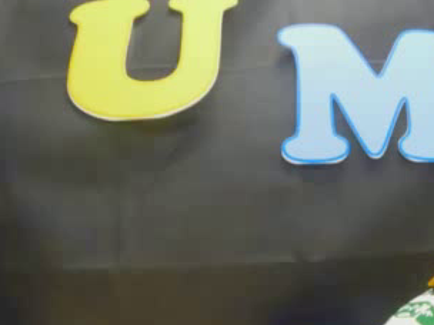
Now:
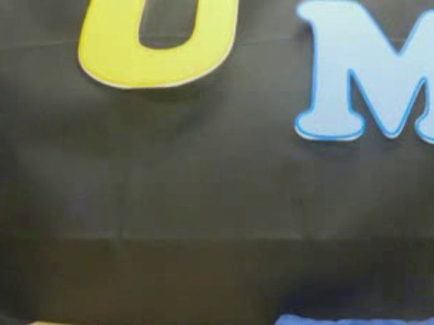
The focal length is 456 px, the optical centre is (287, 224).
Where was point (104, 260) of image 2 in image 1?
[102, 288]
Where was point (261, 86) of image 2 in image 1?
[247, 113]
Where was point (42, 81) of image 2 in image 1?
[33, 115]
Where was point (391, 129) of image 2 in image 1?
[375, 149]
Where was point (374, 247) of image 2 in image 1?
[365, 265]
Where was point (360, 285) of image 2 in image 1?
[353, 303]
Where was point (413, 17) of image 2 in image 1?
[391, 39]
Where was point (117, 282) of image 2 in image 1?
[116, 310]
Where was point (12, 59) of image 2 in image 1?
[2, 92]
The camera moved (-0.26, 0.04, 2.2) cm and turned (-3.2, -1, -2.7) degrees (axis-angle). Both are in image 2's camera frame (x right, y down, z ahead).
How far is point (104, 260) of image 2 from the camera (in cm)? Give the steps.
Same point in image 1: (102, 288)
Lens distortion: too large to triangulate
Depth by eye ≈ 78.7 cm
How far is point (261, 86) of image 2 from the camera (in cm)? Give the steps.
Same point in image 1: (247, 113)
Lens distortion: too large to triangulate
Depth by eye ≈ 78.7 cm
